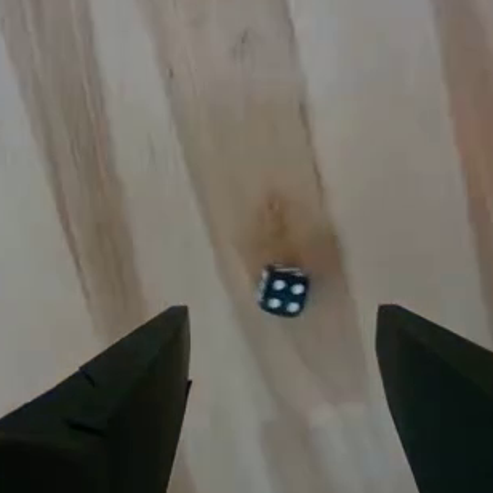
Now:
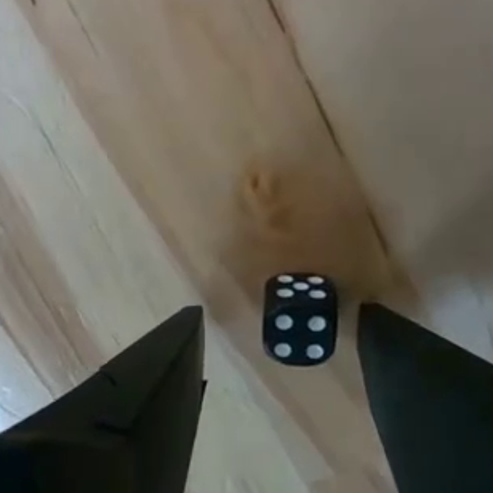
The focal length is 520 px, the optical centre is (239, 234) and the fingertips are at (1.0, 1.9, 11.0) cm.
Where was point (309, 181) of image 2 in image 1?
[301, 211]
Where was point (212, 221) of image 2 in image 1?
[240, 225]
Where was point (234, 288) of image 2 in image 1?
[243, 271]
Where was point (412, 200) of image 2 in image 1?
[355, 233]
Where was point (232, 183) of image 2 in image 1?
[257, 204]
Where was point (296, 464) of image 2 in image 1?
[256, 406]
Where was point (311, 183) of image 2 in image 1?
[302, 212]
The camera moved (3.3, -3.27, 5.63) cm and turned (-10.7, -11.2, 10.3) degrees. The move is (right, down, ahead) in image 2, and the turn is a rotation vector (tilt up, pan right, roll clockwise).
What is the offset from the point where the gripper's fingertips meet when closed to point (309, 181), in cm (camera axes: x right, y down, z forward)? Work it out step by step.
Same point in image 1: (301, 211)
Lens distortion: small
With the camera's turn undone = (301, 211) rotated by (10.7, 11.2, -10.3) degrees = (396, 87)
Disparity in y = 87 - 181 = -94 px
Pixels from centre = 87 - 234 = -147 px
Depth = (focal length * move down - pixels from centre * move ahead) / disparity = (520 * (-3.27) - (-147) * 5.63) / (-94) = (-1700.4 - (-827.61)) / (-94) = -872.79 / (-94) = 9.3 cm
Right of the camera = (x - centre x) * depth / focal length = (309 - 239) * 9.3 / 520 = 1.3 cm
Down from the camera = (y - centre y) * depth / focal length = (181 - 234) * 9.3 / 520 = -0.9 cm
From the fingertips = (right, down, depth) - fingertips = (1.3, -0.9, 9.3) - (1.0, 1.9, 11.0) = (0.3, -2.8, -1.7) cm
Between the fingers? no
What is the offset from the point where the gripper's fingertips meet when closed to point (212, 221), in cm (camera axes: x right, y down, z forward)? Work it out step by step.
Same point in image 1: (240, 225)
Lens distortion: small
With the camera's turn undone = (240, 225) rotated by (10.7, 11.2, -10.3) degrees = (333, 116)
Disparity in x = 333 - 212 = 121 px
Pixels from centre = 333 - 239 = 94 px
Depth = (focal length * move right - pixels from centre * move ahead) / disparity = (520 * 3.3 - 94 * 5.63) / 121 = (1716 - 529.22) / 121 = 1186.78 / 121 = 9.8 cm
Right of the camera = (x - centre x) * depth / focal length = (212 - 239) * 9.8 / 520 = -0.5 cm
Down from the camera = (y - centre y) * depth / focal length = (221 - 234) * 9.8 / 520 = -0.2 cm
From the fingertips = (right, down, depth) - fingertips = (-0.5, -0.2, 9.8) - (1.0, 1.9, 11.0) = (-1.5, -2.1, -1.2) cm
Between the fingers? no
